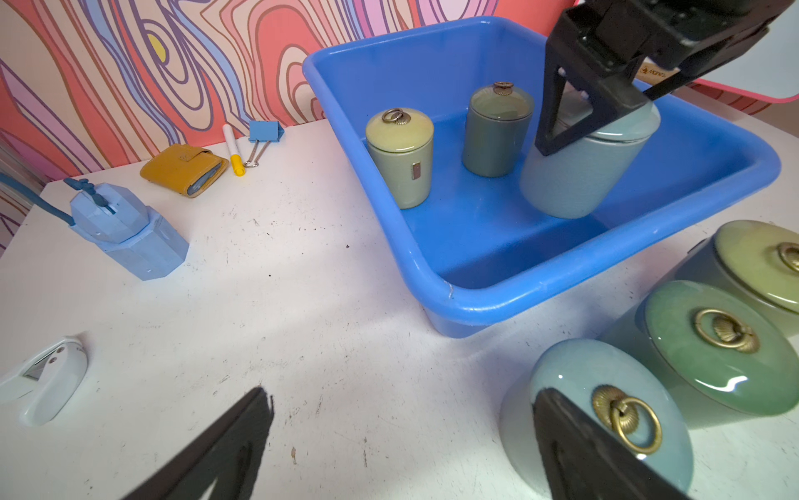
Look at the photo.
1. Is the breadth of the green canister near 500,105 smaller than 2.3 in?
No.
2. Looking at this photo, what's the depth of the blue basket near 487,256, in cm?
The camera is separated from the blue basket near 487,256 by 31.9 cm.
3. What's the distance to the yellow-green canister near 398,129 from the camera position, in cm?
The yellow-green canister near 398,129 appears at a camera distance of 30.4 cm.
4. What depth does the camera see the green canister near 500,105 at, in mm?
The depth of the green canister near 500,105 is 338 mm.
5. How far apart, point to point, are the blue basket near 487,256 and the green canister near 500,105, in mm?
The distance separating the blue basket near 487,256 and the green canister near 500,105 is roughly 173 mm.
